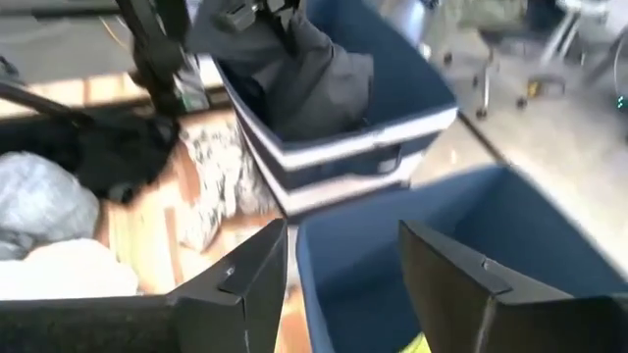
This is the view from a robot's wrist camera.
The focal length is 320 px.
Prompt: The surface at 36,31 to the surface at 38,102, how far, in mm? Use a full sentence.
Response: The 3D distance between the surface at 36,31 and the surface at 38,102 comes to 2252 mm.

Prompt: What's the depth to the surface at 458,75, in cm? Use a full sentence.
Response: The surface at 458,75 has a depth from the camera of 231.6 cm.

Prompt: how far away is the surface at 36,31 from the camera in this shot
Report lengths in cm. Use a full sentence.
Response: The surface at 36,31 sits 212.4 cm from the camera.

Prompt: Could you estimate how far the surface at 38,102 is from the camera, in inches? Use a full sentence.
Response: The distance from the camera to the surface at 38,102 is 22.4 in.

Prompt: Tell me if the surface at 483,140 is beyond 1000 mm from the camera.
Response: yes

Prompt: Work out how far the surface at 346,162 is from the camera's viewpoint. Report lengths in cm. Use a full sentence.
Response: The distance from the camera to the surface at 346,162 is 40.4 cm.

